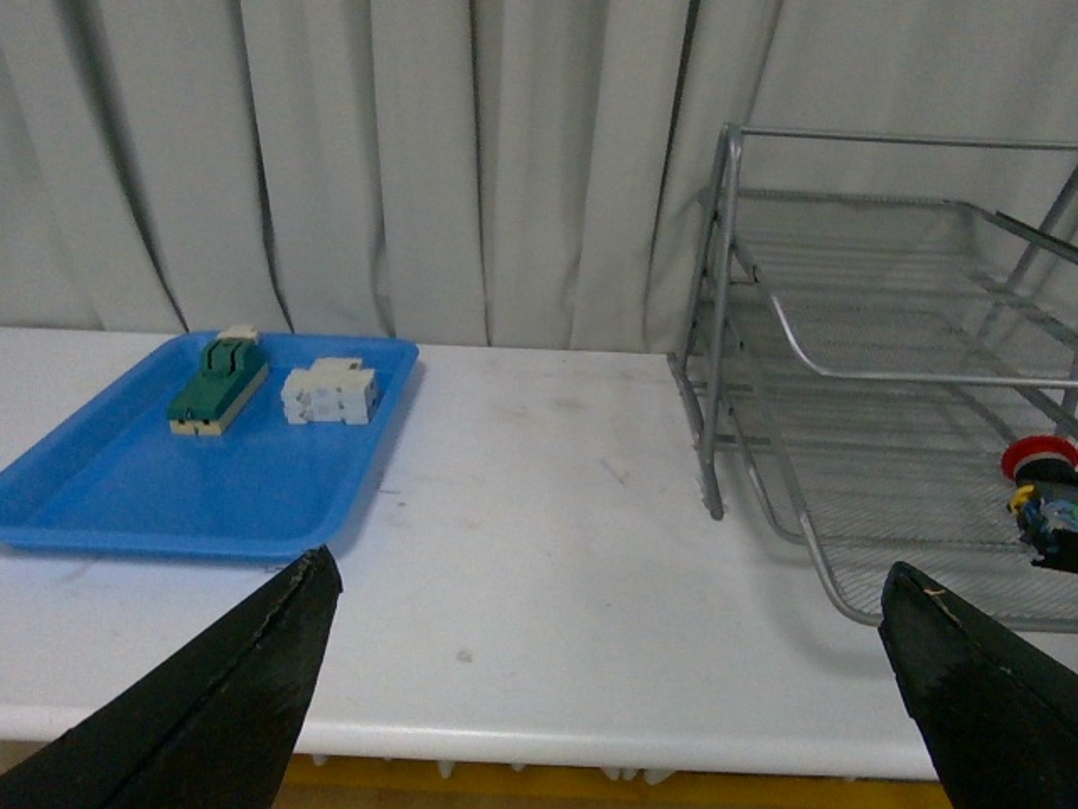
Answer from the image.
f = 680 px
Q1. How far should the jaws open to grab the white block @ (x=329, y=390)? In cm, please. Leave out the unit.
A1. 8.4

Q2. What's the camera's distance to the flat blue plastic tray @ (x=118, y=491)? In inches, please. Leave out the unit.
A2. 20.7

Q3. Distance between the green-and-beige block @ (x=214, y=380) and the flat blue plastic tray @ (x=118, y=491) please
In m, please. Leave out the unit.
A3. 0.136

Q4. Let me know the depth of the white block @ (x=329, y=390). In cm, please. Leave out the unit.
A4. 59.8

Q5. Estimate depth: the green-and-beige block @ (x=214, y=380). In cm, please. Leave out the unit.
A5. 62.1

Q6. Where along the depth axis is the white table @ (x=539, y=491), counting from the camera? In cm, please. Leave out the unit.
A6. 54.0

